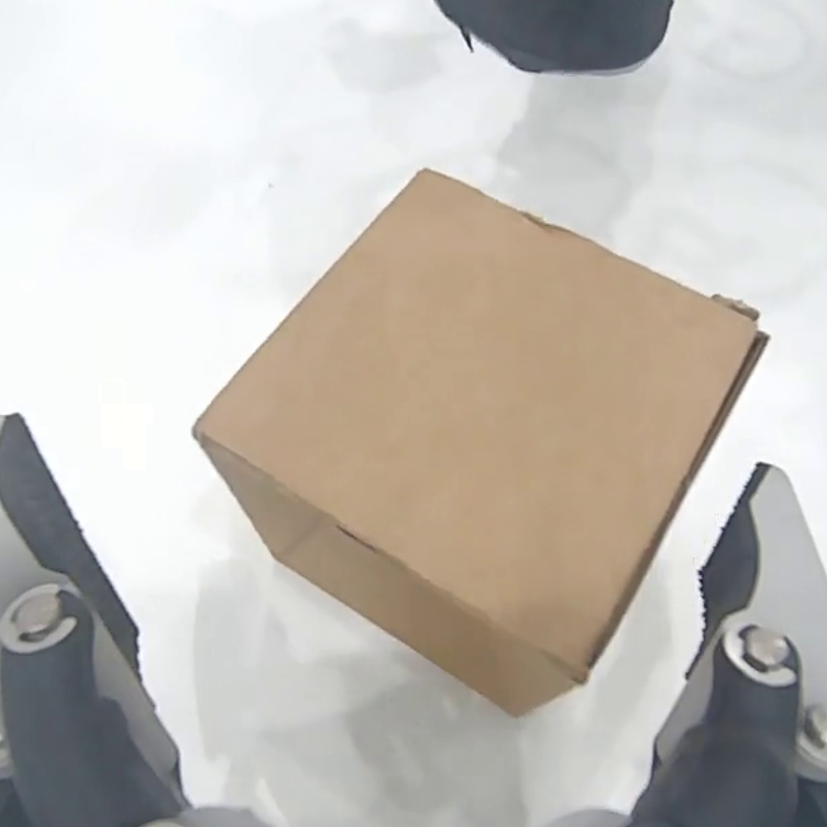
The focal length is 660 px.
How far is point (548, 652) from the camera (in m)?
0.10
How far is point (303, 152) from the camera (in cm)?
26.6
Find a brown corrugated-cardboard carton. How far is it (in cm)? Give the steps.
Pixel: (473, 433)
Edge pixels: (291, 312), (663, 531)
Size in the image = sqrt((663 - 291)^2 + (531 - 312)^2) = 432 px
True size: about 8.0 cm
Distance from the camera = focal length * true size / size in the image = 660 * 8.0 / 432 = 12.2 cm
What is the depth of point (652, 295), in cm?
13.3
